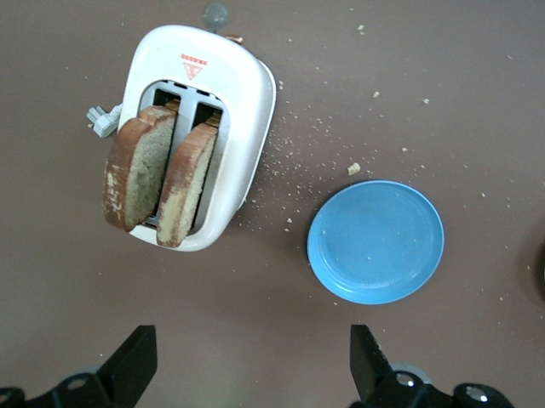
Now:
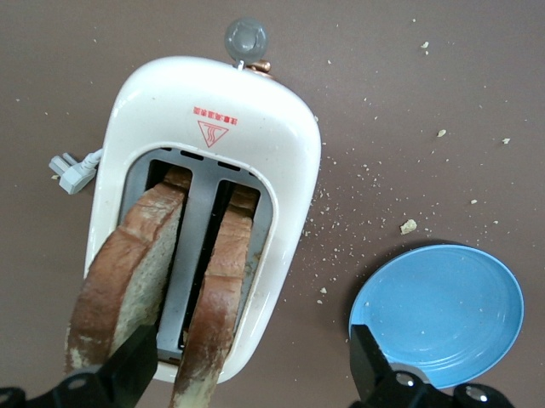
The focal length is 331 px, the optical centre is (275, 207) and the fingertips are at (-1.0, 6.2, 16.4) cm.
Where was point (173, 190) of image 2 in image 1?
[169, 109]
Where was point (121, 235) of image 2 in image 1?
[136, 119]
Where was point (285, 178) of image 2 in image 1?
[237, 100]
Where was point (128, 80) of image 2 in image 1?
[142, 38]
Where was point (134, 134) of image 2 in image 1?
[146, 72]
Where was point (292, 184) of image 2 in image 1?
[241, 103]
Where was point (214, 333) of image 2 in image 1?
[183, 166]
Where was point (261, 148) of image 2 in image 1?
[222, 80]
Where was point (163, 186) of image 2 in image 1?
[163, 107]
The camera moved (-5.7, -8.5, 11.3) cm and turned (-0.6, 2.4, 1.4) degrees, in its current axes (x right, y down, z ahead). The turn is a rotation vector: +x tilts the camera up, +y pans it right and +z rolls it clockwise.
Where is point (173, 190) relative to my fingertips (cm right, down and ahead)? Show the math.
In image 1: (169, 109)
Lens distortion: small
Without the rotation = (169, 109) rotated by (0.6, -2.4, -1.4) degrees = (151, 107)
Disparity in y = 107 − 190 = -83 px
Pixels from centre = 107 − 207 = -100 px
Depth = (focal length × move down − pixels from centre × move ahead) ÷ disparity = (331 × (-8.5) − (-100) × 11.3) ÷ (-83) = (-2813.5 − (-1130)) ÷ (-83) = -1683.5 ÷ (-83) = 20.3 cm
Right of the camera = (x − centre x) × depth ÷ focal length = (173 − 275) × 20.3 ÷ 331 = -6.3 cm
Down from the camera = (y − centre y) × depth ÷ focal length = (190 − 207) × 20.3 ÷ 331 = -1.0 cm
Offset = (right, down, depth) − fingertips = (-6.3, -1.0, 20.3) − (-1.0, 6.2, 16.4) = (-5.3, -7.2, 3.9) cm
If I closed now, would that point be between the fingertips? no
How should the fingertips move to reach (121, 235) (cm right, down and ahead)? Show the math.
In image 1: (136, 119)
Lens distortion: small
Without the rotation = (136, 119) rotated by (0.6, -2.4, -1.4) degrees = (117, 117)
Disparity in y = 117 − 235 = -118 px
Pixels from centre = 117 − 207 = -90 px
Depth = (focal length × move down − pixels from centre × move ahead) ÷ disparity = (331 × (-8.5) − (-90) × 11.3) ÷ (-118) = (-2813.5 − (-1017)) ÷ (-118) = -1796.5 ÷ (-118) = 15.2 cm
Right of the camera = (x − centre x) × depth ÷ focal length = (121 − 275) × 15.2 ÷ 331 = -7.1 cm
Down from the camera = (y − centre y) × depth ÷ focal length = (235 − 207) × 15.2 ÷ 331 = 1.3 cm
Offset = (right, down, depth) − fingertips = (-7.1, 1.3, 15.2) − (-1.0, 6.2, 16.4) = (-6.1, -4.9, -1.2) cm
If I closed now, would that point be between the fingertips? no
